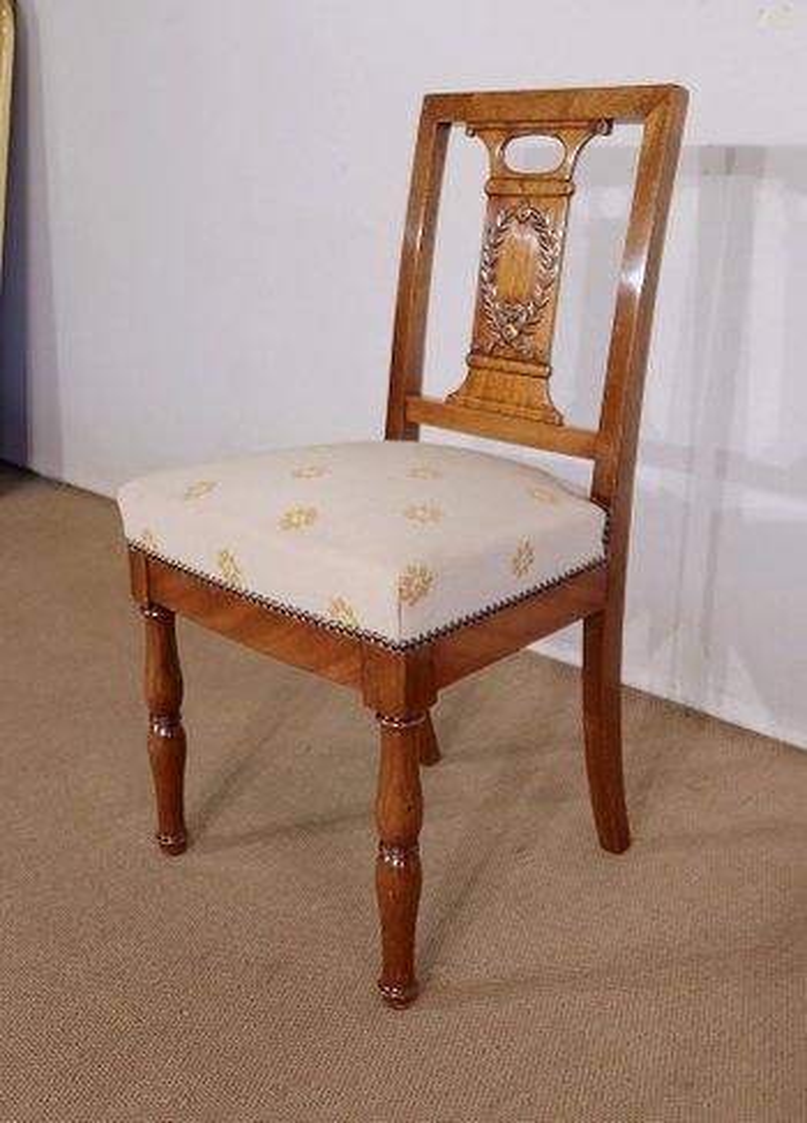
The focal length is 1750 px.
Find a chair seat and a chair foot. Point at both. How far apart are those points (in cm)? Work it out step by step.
Chair seat: pixel (367, 533), depth ≈ 177.0 cm
Chair foot: pixel (400, 854), depth ≈ 180.7 cm
Difference in the image plane ≈ 33.3 cm
Depth difference = 180.7 - 177.0 = 3.7 cm
Straight-line distance = √(difference in the image plane² + depth difference²) = √(33.3² + 3.7²) = 33.5 cm
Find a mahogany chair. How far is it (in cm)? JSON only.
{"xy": [432, 515], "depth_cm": 180.3}
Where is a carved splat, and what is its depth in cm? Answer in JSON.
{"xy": [522, 273], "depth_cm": 202.9}
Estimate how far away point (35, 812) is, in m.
2.212
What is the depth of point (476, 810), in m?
2.234
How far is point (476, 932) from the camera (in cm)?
199.0
